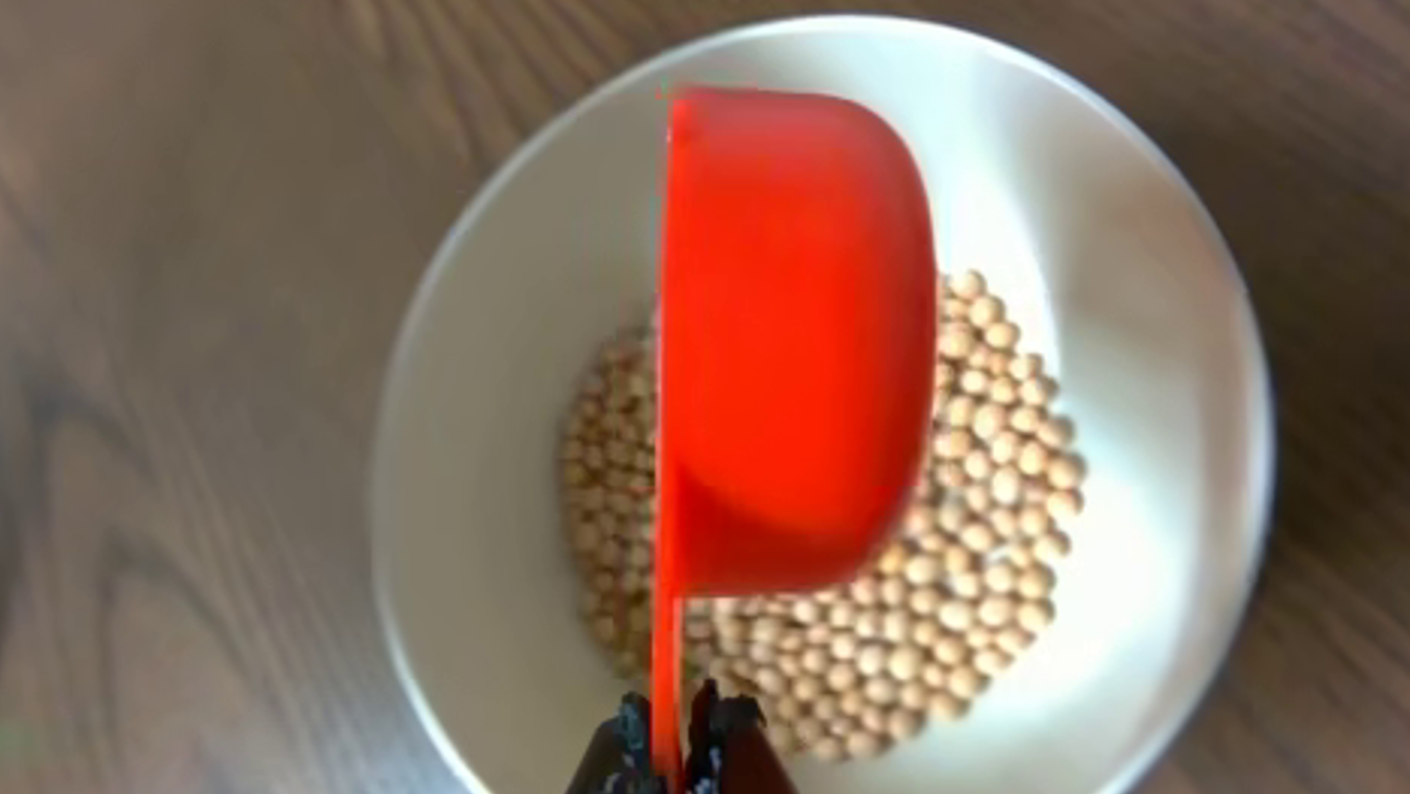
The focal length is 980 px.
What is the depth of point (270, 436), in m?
0.374
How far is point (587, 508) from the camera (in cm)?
23.4
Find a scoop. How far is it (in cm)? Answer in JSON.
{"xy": [798, 258], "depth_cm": 10.0}
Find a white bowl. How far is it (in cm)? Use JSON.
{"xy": [1067, 209], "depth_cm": 21.0}
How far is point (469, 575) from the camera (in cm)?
21.0
